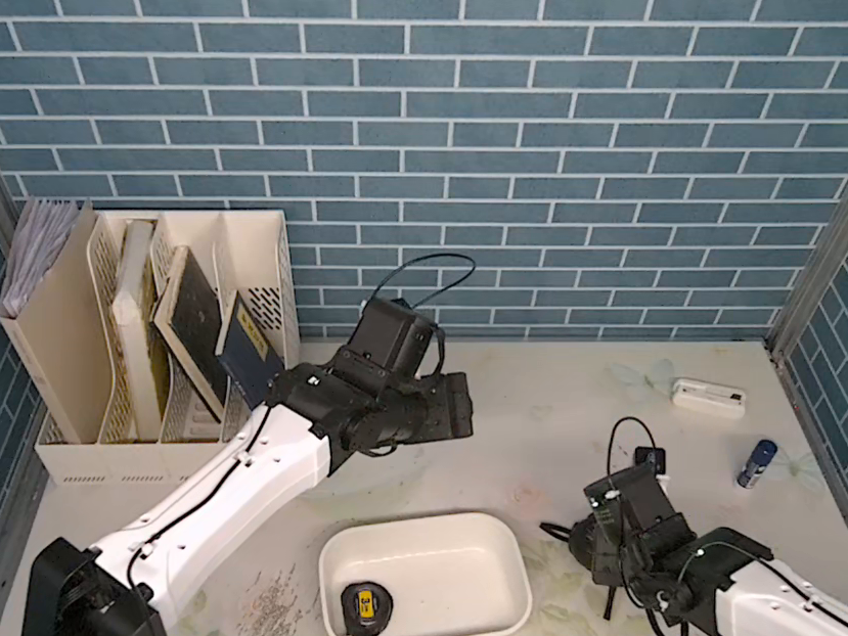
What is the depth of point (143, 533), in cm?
49.2
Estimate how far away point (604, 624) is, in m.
0.933
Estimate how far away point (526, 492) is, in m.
1.059
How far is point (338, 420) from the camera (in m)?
0.573
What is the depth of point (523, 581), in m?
0.896
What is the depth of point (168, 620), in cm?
48.7
